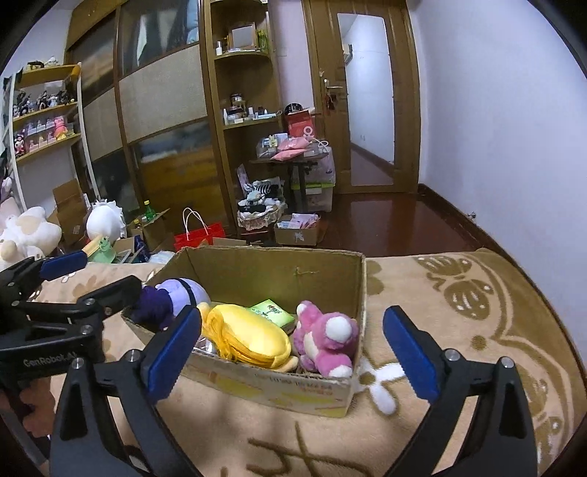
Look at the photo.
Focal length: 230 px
In terms of distance to the camera, which is greater: the purple plush doll near (172, 297) or the blanket near (458, 312)? The blanket
Range to the green packet near (273, 312) (centimetres)? Roughly is fine. 28cm
Report the depth value at the cardboard box near (278, 389). Use centimetres. Roughly is fine. 15cm
Hey, which is nearer the camera, the yellow plush near (249, 337) or the pink plush bear near (330, 337)? The pink plush bear
distance from camera to point (400, 251) (centimetres)? Roughly is fine. 119cm
Figure out whether the red paper bag near (200, 235) or point (359, 133) is nearer the camera. The red paper bag near (200, 235)
need distance the blanket near (458, 312) to the purple plush doll near (172, 297)
Use centimetres. Roughly is fine. 37cm
